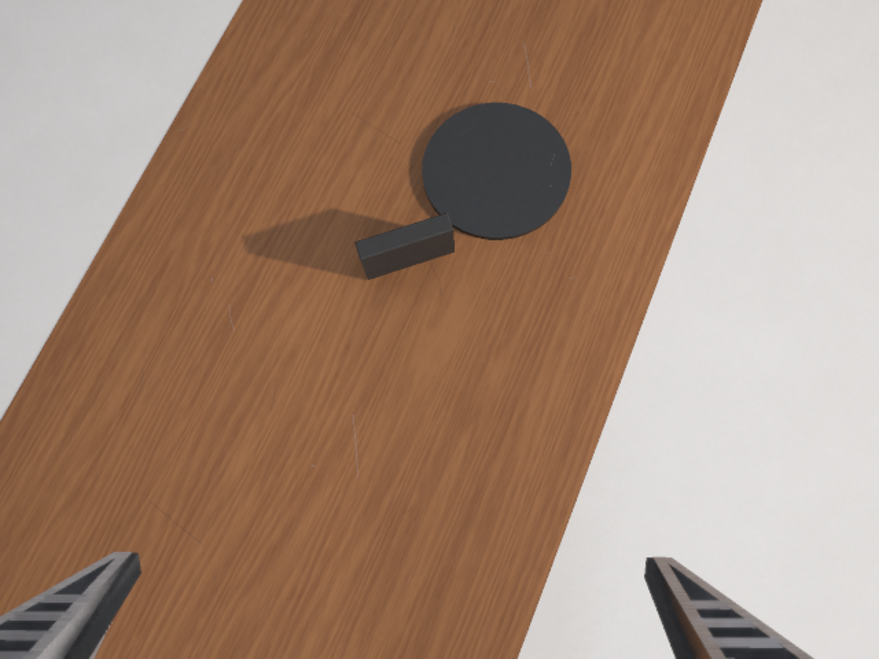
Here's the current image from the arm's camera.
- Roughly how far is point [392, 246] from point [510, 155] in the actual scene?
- 3.8 inches
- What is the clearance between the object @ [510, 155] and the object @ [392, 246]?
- 0.2 inches
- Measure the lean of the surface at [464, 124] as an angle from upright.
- 90 deg
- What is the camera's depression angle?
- 74 deg
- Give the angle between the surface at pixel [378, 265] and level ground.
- 90 deg
